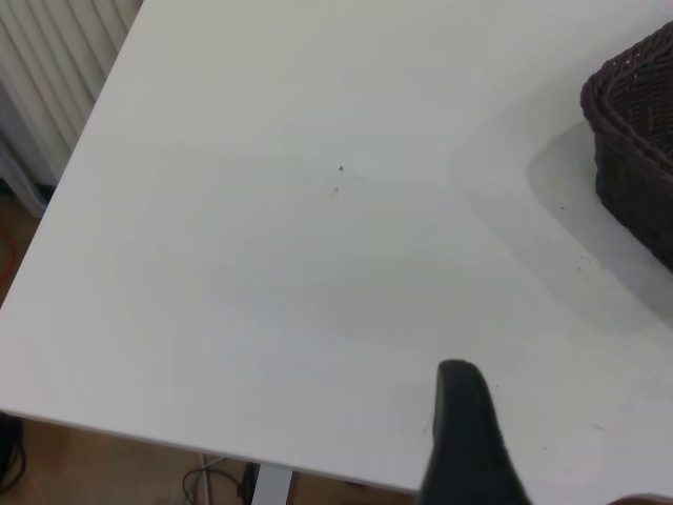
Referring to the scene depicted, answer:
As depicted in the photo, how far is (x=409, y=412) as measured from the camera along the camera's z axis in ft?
1.39

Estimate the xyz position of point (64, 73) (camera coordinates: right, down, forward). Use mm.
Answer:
(-410, -276, 958)

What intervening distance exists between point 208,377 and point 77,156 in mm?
216

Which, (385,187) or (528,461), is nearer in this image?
(528,461)

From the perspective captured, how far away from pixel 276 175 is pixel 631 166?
0.25 m

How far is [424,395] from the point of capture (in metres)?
0.43

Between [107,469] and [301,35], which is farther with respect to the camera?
[107,469]

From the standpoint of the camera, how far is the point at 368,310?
1.492 feet

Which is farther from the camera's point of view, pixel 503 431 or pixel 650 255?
pixel 650 255

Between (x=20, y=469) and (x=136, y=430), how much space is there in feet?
3.10

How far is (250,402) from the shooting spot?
425mm

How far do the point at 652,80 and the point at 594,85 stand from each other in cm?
7.2

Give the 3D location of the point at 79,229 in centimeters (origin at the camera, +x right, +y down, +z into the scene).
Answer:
(-19.6, -2.3, 48.3)

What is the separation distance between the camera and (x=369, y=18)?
580 mm

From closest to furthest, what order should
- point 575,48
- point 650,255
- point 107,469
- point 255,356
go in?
1. point 255,356
2. point 650,255
3. point 575,48
4. point 107,469

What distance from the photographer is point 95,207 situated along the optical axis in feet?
1.61

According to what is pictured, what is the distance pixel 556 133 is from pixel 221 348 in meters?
0.32

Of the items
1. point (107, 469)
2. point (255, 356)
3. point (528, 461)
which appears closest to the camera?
point (528, 461)

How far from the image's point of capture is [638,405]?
42.6cm

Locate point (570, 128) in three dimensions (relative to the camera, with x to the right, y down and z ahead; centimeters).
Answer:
(18.4, -10.7, 52.7)

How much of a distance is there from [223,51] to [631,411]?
42.7cm

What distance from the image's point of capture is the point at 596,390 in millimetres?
431

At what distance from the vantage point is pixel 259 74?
1.806ft
